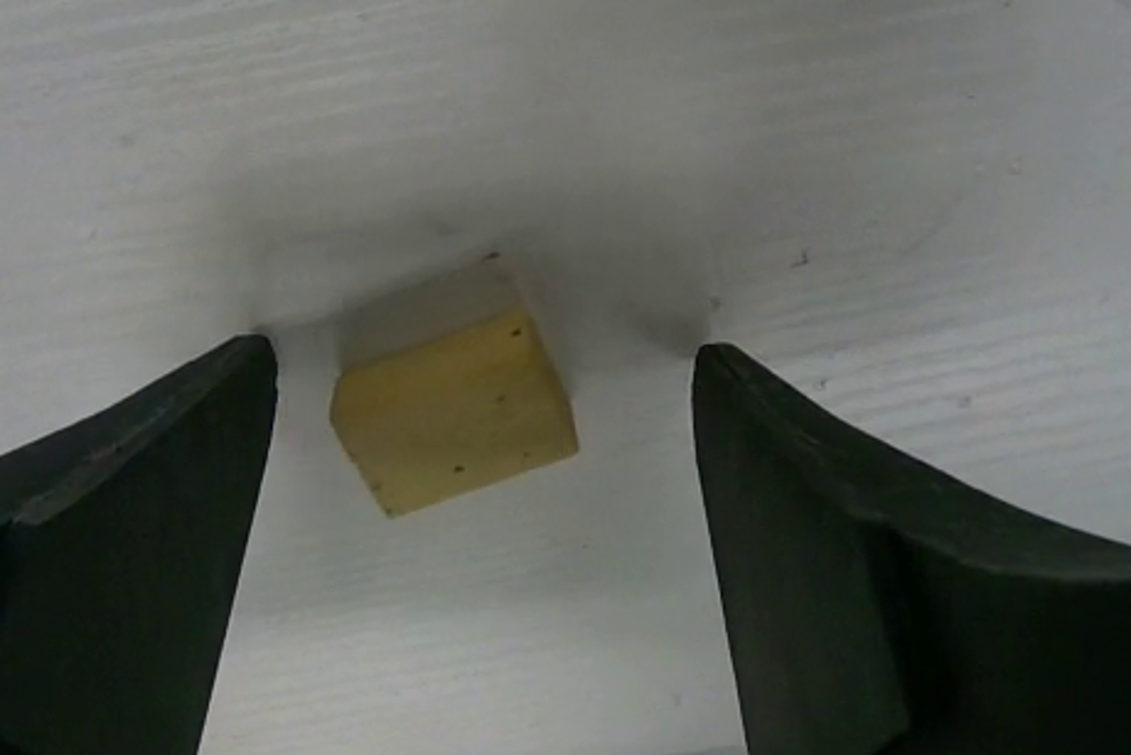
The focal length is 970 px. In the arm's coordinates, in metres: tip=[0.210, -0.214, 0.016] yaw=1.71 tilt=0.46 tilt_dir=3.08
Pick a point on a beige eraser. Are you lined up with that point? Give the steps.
Beige eraser: at (438, 419)
Spot straight below the gripper: (478, 358)
Error right in the image ≈ -0.006 m
Error up in the image ≈ -0.003 m
Image right, in the arm's axes = (cos(yaw), sin(yaw)) = (cos(1.71), sin(1.71)) = (-0.139, 0.990)
Image up, in the arm's axes = (-sin(yaw), cos(yaw)) = (-0.990, -0.139)
Move = error right · image right + error up · image up = -0.006 · (-0.139, 0.990) + (-0.003) · (-0.990, -0.139) = (0.004, -0.006) m
New position = tip + move = (0.210, -0.214) + (0.004, -0.006) = (0.214, -0.220) m
Length of the move = √(0.004² + (-0.006)²) = 0.007 m
Lined up (within 0.02 m)? 0.007 < 0.02, so yes
